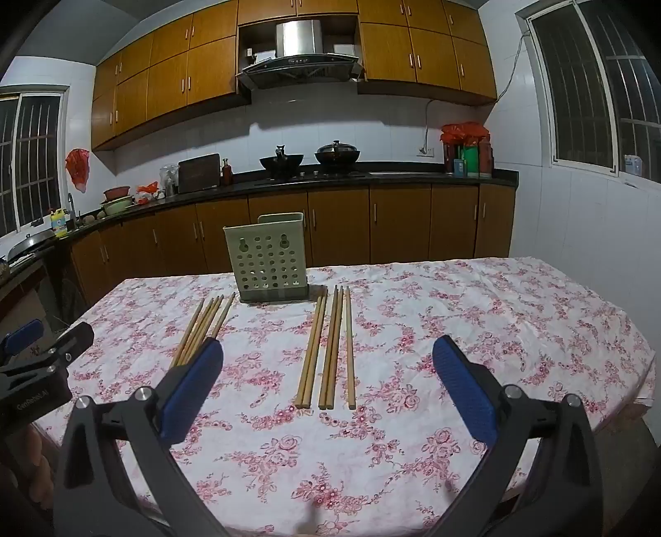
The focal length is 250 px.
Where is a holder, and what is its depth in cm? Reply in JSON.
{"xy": [269, 260], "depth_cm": 41.2}
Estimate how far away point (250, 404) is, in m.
0.23
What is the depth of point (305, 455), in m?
0.18
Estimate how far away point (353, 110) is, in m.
1.75
